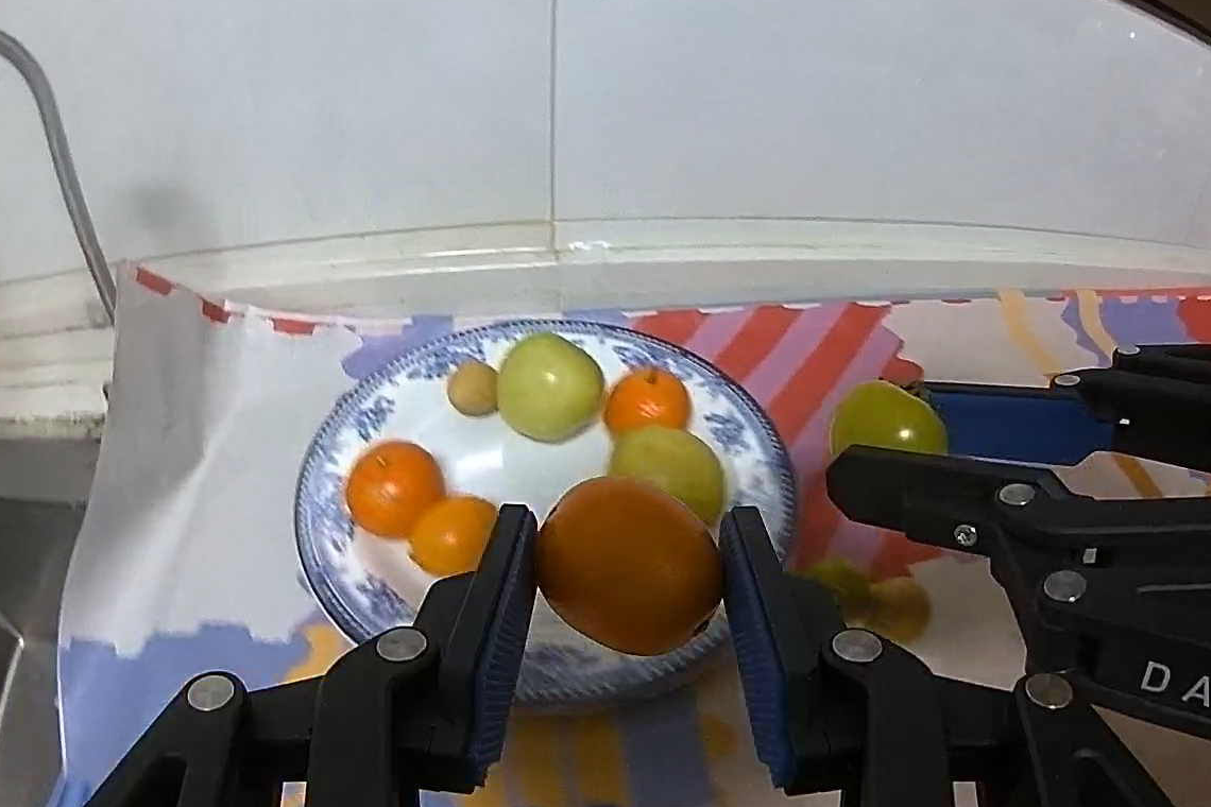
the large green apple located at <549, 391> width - 0.048 m
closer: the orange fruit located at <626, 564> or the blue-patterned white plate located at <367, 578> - the orange fruit
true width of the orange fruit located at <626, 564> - 0.033 m
